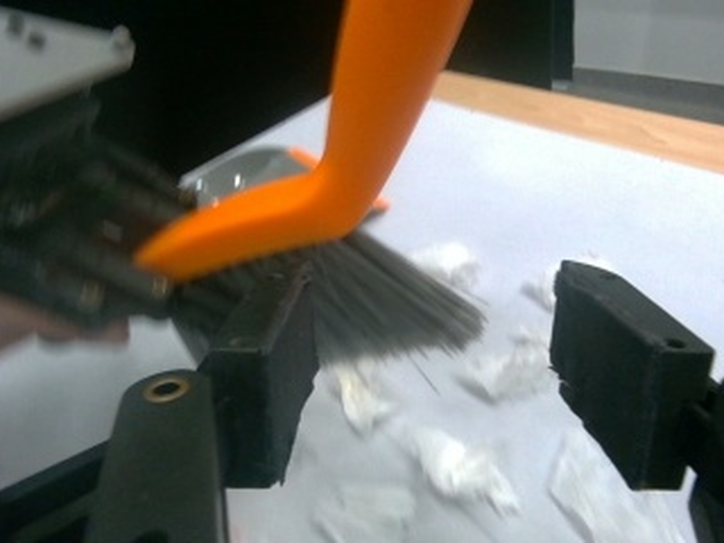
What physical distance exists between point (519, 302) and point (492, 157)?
17.5 centimetres

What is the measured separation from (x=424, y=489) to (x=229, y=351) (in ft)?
0.632

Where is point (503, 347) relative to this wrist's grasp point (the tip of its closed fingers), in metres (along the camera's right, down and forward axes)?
(0.066, 0.037, 0.168)

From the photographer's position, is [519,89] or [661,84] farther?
[661,84]

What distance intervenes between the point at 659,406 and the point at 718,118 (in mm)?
1752

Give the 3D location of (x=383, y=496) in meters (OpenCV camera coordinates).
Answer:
(0.010, 0.107, 0.232)

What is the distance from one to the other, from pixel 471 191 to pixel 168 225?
26.4 cm

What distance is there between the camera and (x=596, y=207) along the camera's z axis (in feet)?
1.131

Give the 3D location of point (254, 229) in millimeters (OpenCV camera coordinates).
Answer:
(-34, -14, 161)

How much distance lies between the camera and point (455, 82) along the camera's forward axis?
60.0 cm

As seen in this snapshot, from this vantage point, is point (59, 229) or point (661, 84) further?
point (661, 84)

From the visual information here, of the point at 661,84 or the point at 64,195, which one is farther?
the point at 661,84

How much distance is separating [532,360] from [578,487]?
0.069 meters

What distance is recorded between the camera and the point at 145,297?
0.178m

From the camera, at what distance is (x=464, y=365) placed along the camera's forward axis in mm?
279

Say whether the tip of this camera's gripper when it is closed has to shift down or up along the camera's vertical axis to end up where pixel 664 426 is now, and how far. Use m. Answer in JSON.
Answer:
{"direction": "down", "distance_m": 0.017}

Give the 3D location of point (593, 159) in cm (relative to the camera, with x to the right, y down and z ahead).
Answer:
(18.8, -9.1, 38.6)

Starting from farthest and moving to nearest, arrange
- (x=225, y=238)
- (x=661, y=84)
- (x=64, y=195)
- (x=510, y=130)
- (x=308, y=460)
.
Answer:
(x=661, y=84) → (x=510, y=130) → (x=308, y=460) → (x=64, y=195) → (x=225, y=238)

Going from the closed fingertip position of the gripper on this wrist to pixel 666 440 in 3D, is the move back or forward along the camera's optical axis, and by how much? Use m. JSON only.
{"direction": "back", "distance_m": 0.041}

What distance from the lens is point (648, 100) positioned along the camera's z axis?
156.4 cm

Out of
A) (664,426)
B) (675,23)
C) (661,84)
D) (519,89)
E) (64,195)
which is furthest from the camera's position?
(661,84)

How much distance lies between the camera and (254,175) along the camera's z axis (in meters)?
0.510

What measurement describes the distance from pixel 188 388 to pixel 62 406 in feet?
1.104

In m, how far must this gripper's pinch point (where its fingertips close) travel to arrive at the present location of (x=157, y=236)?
0.129

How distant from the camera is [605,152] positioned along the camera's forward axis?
38.8 cm

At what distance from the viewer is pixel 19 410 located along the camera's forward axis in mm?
350

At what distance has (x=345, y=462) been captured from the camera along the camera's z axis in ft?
0.839
